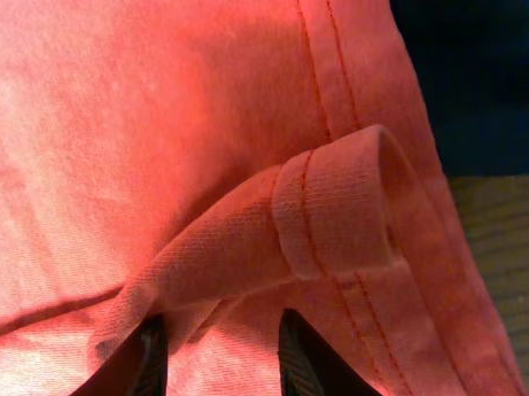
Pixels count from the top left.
In this image, the depth of the stitched hem located at 295,218 is roughly 3.4in.
The distance separating the navy cloth located at 499,79 from the fingertips is 3.6in.
The sideways correction needed to align the end effector with the stitched hem located at 295,218 is 0.7in right.
